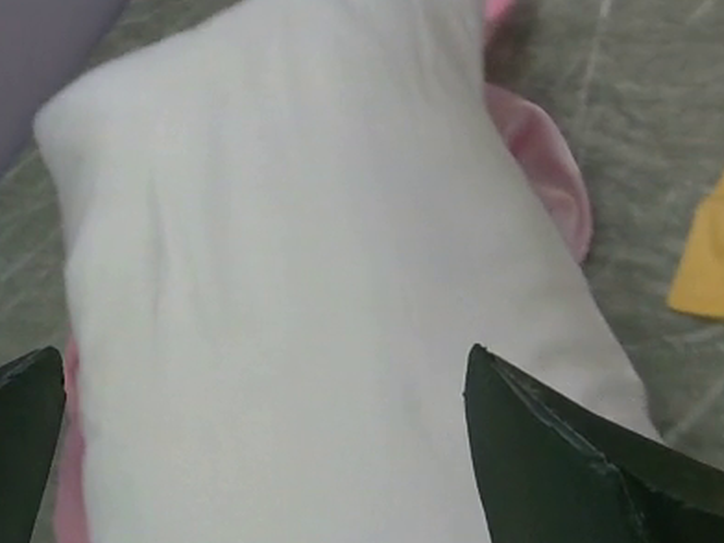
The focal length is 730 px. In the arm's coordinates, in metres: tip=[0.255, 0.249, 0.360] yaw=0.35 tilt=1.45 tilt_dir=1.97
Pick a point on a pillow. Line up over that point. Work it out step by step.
Pillow: at (290, 211)
Spot straight below the gripper: (445, 539)
Error right in the image ≈ -0.054 m
Error up in the image ≈ 0.158 m
Image right, in the arm's axes = (cos(yaw), sin(yaw)) = (cos(0.35), sin(0.35)) = (0.939, 0.343)
Image up, in the arm's axes = (-sin(yaw), cos(yaw)) = (-0.343, 0.939)
Move = error right · image right + error up · image up = -0.054 · (0.939, 0.343) + 0.158 · (-0.343, 0.939) = (-0.105, 0.130) m
Goal = tip + move = (0.255, 0.249) + (-0.105, 0.130) = (0.150, 0.379) m
Length of the move = √((-0.105)² + 0.130²) = 0.167 m
Lined up before moving (within 0.02 m)? 0.167 ≥ 0.02, so no
